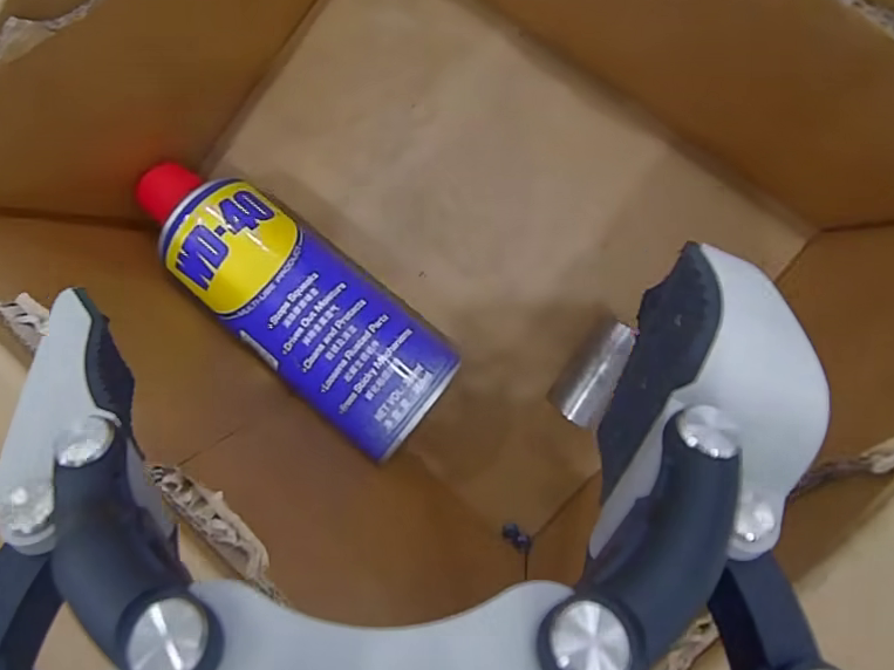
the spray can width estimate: 2.4 inches
